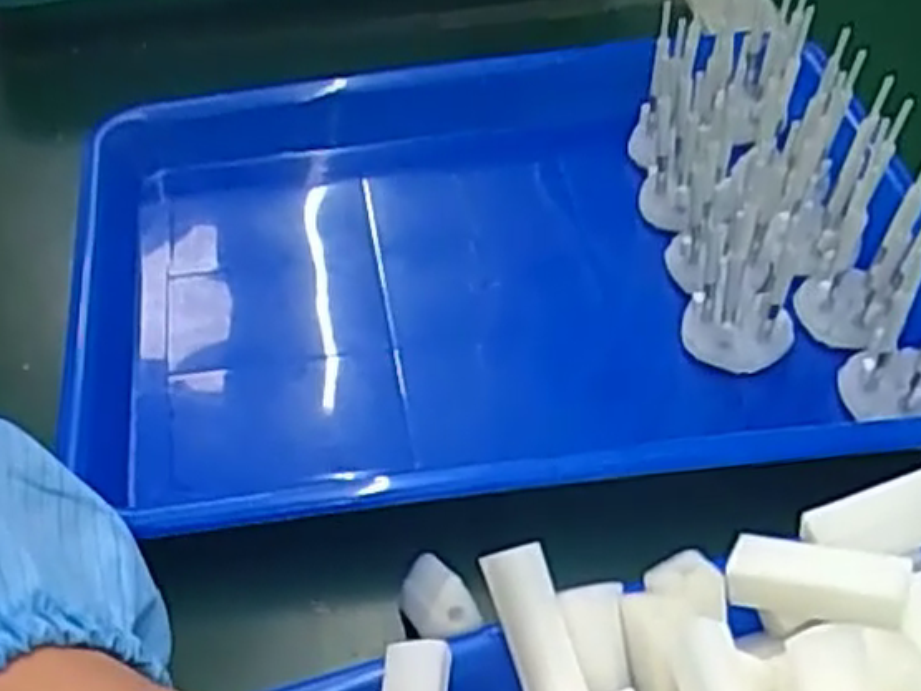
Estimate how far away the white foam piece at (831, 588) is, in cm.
30.5
